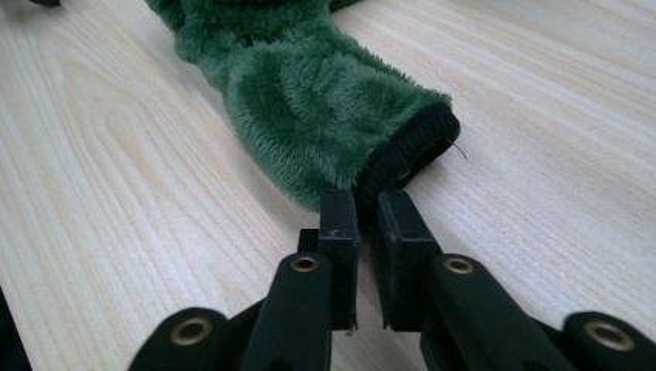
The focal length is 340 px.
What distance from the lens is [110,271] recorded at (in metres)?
0.13

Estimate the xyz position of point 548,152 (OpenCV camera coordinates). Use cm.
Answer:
(7.8, -1.2, 11.8)

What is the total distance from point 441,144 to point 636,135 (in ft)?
0.22

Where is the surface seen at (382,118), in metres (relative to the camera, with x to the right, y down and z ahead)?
(0.016, -0.019, 0.095)

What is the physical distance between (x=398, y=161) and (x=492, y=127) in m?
0.06

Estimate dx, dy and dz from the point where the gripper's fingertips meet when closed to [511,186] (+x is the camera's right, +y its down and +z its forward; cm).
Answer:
(5.4, -0.6, 0.3)

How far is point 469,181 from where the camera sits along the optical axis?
118 mm

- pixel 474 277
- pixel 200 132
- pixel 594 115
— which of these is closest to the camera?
pixel 474 277

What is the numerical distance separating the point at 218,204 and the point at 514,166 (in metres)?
0.11

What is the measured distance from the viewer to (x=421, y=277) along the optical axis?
72 millimetres

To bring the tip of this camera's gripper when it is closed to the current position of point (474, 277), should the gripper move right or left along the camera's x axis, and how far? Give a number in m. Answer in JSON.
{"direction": "right", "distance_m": 0.019}

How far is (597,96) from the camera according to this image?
12.3 centimetres

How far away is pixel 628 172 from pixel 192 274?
0.15 m

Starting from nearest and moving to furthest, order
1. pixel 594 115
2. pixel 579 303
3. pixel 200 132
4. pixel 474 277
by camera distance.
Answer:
pixel 474 277, pixel 579 303, pixel 594 115, pixel 200 132

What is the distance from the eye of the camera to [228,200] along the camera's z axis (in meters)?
0.13

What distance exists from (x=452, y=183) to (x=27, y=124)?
20.3 centimetres

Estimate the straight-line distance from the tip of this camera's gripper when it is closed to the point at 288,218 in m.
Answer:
0.03

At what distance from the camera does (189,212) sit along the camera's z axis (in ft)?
0.43

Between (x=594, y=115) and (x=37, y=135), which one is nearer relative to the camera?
(x=594, y=115)

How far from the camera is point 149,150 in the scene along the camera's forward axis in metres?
0.15

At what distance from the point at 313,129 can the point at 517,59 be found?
0.10m

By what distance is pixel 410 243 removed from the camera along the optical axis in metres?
0.07

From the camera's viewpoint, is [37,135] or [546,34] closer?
[546,34]

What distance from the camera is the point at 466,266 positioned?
2.66 inches

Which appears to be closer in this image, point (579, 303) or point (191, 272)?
point (579, 303)

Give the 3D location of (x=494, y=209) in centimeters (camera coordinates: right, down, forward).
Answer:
(5.6, 0.8, 11.3)

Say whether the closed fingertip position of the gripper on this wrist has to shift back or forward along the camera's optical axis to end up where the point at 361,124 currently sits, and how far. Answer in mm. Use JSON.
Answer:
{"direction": "back", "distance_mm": 17}
